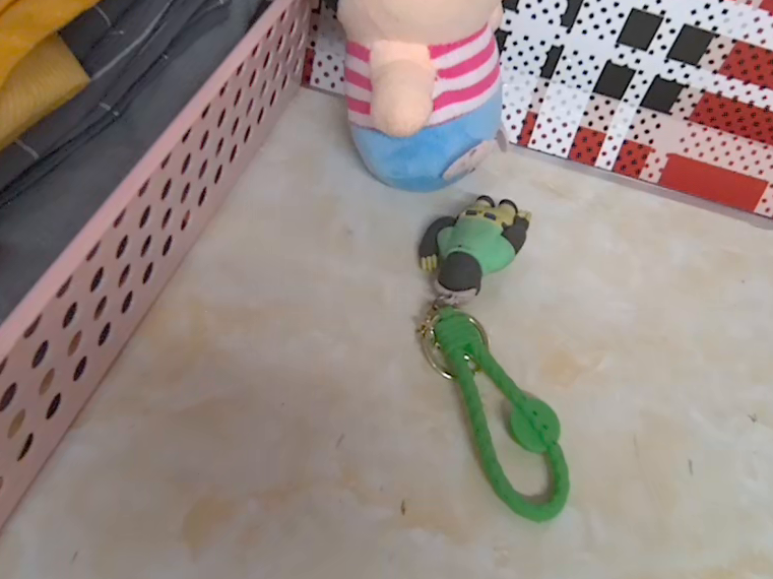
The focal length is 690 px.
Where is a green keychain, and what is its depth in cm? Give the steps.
Pixel: (474, 243)
Endpoints: (465, 211), (510, 508)
Apparent size = √((510 − 465)² + (508 − 211)²) = 300 px
True size ≈ 13.0 cm
Depth = focal length × true size ÷ apparent size = 690 × 13.0 ÷ 300 = 29.9 cm
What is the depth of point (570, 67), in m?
0.417
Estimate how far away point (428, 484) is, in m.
0.268
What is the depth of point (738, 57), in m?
0.397
